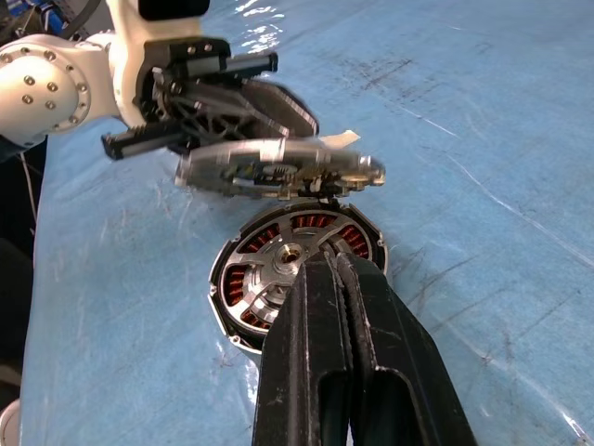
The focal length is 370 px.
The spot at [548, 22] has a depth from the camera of 29.7 cm.
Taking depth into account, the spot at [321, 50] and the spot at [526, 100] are 23.2 cm apart.
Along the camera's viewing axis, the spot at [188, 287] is 23.1 cm out.
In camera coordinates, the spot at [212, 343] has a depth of 19.9 cm.
